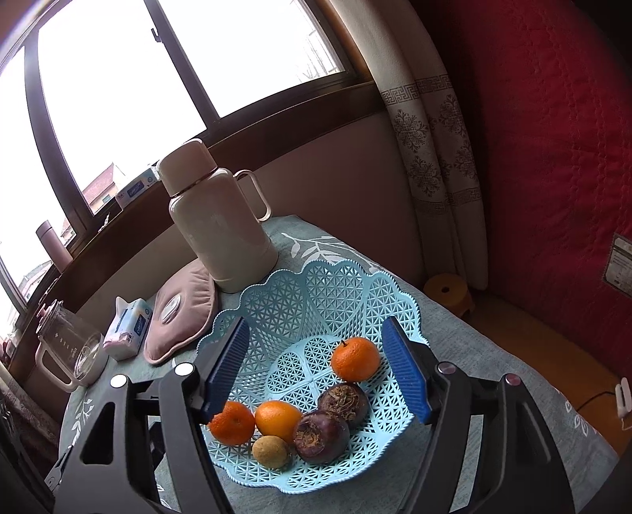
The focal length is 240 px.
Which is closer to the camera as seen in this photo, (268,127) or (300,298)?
(300,298)

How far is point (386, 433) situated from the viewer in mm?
117

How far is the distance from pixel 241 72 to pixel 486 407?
34.04 inches

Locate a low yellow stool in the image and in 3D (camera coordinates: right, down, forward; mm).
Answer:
[448, 293], at (541, 135, 857)

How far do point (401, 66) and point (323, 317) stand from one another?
70.7cm

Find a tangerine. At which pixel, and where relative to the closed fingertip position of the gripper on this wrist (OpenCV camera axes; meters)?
(356,358), offset (0.031, 0.039, 0.044)

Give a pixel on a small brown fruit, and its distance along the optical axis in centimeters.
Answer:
(271,451), 12.4 centimeters

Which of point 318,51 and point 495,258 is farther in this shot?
point 495,258

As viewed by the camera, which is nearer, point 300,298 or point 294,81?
point 300,298

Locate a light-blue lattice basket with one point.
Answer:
(316, 301)

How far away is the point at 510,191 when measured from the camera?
23.81 inches

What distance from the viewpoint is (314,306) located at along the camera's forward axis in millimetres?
255

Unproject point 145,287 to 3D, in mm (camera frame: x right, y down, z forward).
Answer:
(-455, 75, 543)

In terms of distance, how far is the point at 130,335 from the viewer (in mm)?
349

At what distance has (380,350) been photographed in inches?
7.58

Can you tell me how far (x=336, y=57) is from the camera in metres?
0.64

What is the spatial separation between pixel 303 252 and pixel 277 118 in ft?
1.35

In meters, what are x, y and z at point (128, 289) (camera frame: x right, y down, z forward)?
(-0.507, 0.082, 0.521)

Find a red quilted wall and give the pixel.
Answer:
(553, 158)

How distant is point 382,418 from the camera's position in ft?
0.46

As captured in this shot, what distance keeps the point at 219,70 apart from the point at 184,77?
0.11 metres

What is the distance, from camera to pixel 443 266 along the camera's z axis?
35.33 inches
